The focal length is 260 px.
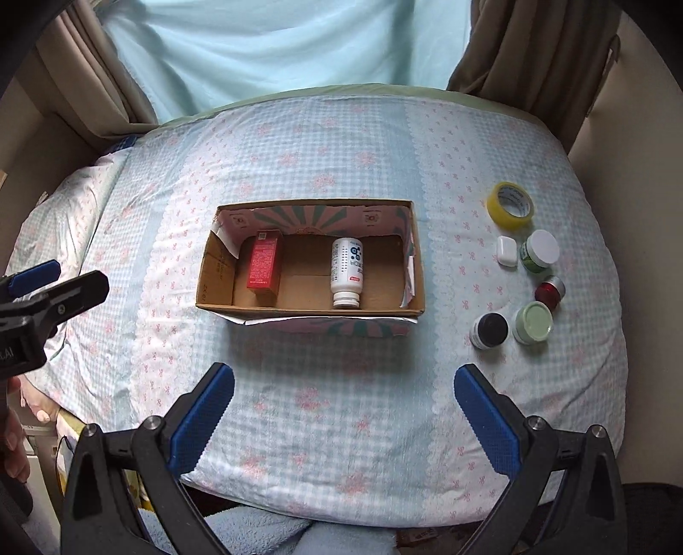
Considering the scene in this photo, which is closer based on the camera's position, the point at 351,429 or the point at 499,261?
the point at 351,429

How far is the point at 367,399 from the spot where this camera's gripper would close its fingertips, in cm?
27.7

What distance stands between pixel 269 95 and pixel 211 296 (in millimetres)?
688

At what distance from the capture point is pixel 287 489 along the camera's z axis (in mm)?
327

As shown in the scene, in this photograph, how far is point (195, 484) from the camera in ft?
1.097

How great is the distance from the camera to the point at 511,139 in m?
0.494

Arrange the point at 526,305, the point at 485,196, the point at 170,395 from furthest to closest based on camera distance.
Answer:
the point at 485,196 → the point at 170,395 → the point at 526,305

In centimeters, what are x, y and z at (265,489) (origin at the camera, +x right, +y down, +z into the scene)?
(-12.6, 32.5, 32.8)

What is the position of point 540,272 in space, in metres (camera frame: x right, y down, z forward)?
(0.382, -0.039, 0.396)

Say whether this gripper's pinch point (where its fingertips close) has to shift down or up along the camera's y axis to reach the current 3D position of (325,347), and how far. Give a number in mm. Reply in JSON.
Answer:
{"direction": "down", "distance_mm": 51}

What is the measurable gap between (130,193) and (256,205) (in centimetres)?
59.1

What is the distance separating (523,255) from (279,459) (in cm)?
55.7

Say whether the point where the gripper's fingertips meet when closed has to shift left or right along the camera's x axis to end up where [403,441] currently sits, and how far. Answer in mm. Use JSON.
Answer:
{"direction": "right", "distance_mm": 92}

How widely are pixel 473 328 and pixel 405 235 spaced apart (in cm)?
18.5

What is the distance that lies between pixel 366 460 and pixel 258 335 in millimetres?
266

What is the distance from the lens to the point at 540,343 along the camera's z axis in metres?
0.362

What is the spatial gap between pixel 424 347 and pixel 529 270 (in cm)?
26.1

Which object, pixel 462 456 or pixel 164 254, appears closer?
pixel 462 456

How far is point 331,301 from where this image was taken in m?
0.423

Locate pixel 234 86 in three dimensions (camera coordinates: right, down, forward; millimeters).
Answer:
(-436, -838, 754)

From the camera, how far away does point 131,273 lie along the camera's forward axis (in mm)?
486

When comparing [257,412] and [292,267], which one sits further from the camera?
[292,267]

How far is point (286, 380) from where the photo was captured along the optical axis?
39.1 cm

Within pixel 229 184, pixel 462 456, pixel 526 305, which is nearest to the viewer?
pixel 462 456

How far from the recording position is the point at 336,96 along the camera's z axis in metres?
0.584

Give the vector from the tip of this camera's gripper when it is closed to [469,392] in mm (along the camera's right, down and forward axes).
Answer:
(53, 6, -35)

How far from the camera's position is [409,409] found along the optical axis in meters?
0.361
